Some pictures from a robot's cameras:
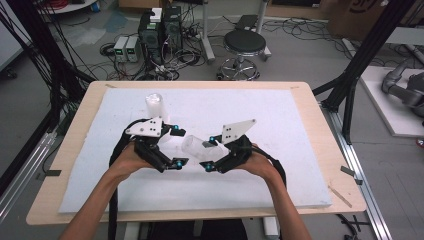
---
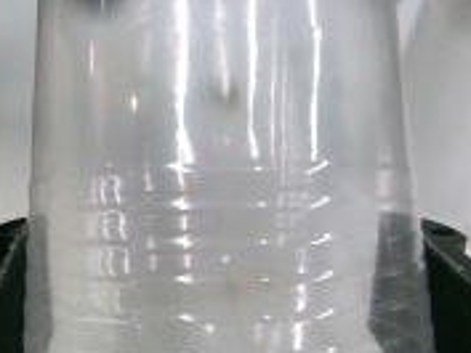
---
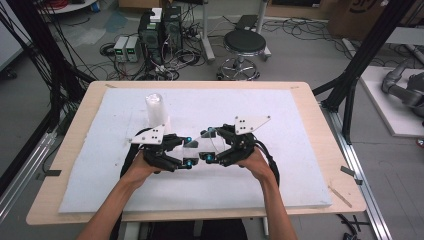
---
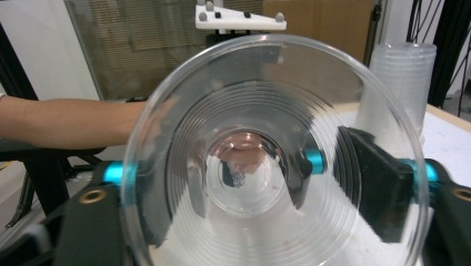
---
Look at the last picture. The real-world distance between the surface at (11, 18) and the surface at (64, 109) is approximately 250 centimeters.
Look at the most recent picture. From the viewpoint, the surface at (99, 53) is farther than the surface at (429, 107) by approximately 169 centimeters.
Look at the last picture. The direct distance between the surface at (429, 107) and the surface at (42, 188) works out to 85 centimeters.
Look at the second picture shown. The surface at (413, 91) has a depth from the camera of 27 centimeters.
